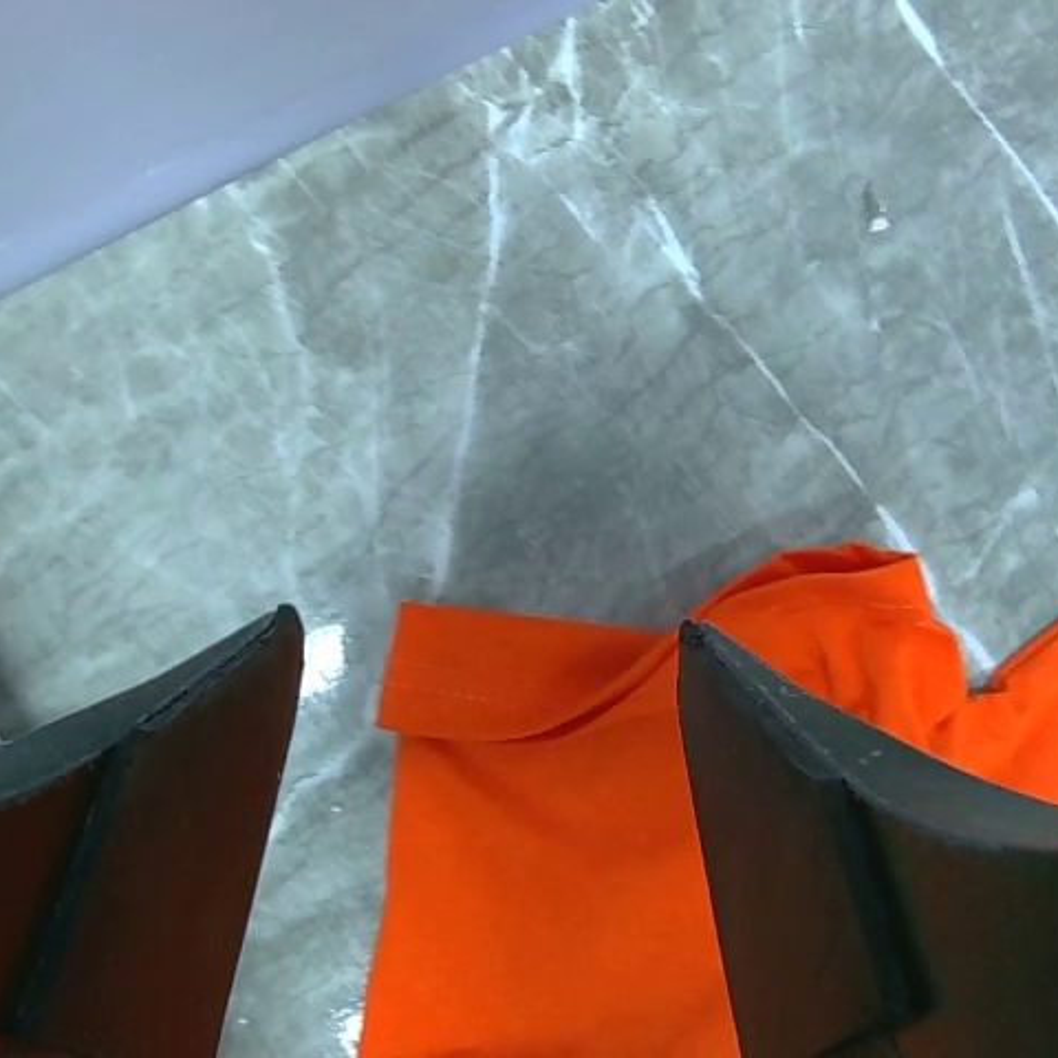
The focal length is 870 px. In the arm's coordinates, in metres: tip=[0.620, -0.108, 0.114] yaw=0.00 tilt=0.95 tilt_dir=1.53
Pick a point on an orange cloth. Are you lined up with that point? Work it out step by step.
Orange cloth: pixel (547, 915)
Spot straight below the gripper: (483, 621)
Offset right in the picture ≈ 0.019 m
Offset up in the picture ≈ -0.082 m
Picture right, in the arm's axes = (cos(yaw), sin(yaw)) = (cos(0.00), sin(0.00)) = (1.000, 0.000)
Picture up, in the arm's axes = (-sin(yaw), cos(yaw)) = (0.000, 1.000)
Move = offset right · picture right + offset up · picture up = 0.019 · (1.000, 0.000) + (-0.082) · (0.000, 1.000) = (0.019, -0.082) m
Goal = tip + move = (0.620, -0.108) + (0.019, -0.082) = (0.639, -0.190) m
Length of the move = √(0.019² + (-0.082)²) = 0.084 m
Lined up (within 0.02 m)? 0.084 ≥ 0.02, so no
